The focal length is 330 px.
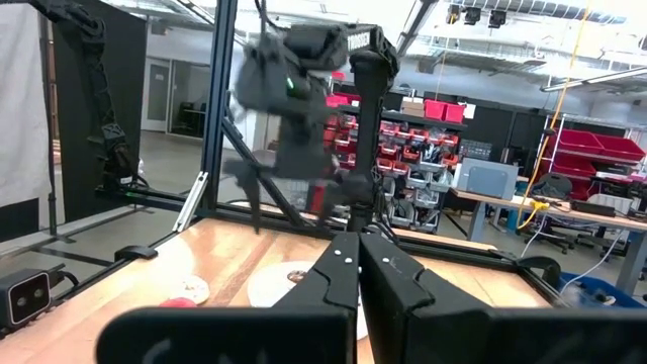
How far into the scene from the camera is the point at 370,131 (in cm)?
66.7

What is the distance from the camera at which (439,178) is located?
7.629 ft

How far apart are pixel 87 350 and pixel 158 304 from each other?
95mm

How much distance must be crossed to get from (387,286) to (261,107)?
0.994 ft

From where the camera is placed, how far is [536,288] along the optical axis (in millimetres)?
653

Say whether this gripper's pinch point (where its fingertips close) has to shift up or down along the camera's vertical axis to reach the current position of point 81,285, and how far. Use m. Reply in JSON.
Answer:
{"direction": "down", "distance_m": 0.118}

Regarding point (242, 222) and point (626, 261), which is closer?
point (242, 222)

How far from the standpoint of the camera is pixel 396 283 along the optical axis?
0.068 meters

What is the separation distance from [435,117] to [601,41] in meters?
3.388

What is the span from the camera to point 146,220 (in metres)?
2.977

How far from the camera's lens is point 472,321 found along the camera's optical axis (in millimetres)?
39

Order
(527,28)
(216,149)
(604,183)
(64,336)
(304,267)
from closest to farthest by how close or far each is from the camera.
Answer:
(64,336)
(304,267)
(216,149)
(604,183)
(527,28)

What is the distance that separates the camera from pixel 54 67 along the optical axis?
2178 mm

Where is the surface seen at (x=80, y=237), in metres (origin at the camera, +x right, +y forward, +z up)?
(-1.852, 2.451, -0.404)

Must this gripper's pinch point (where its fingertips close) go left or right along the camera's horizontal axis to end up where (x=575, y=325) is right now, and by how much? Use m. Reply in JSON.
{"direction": "right", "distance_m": 0.017}

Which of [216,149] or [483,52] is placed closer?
[216,149]

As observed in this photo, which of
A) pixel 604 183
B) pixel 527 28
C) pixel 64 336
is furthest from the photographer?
pixel 527 28

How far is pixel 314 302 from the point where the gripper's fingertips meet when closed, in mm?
51

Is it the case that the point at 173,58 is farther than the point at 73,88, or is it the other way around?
the point at 173,58

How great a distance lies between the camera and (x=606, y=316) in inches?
1.38

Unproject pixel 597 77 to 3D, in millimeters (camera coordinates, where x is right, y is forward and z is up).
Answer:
(3670, 4356, 1431)

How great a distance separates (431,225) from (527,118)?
9.251 ft

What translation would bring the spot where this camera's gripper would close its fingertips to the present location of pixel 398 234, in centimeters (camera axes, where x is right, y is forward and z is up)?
(17.3, 70.7, -10.7)

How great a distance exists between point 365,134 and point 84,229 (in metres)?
2.825

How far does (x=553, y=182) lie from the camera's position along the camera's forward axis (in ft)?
10.462

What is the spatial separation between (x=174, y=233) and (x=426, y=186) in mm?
1899

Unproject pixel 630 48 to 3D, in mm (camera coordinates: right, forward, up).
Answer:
(3829, 4076, 1703)
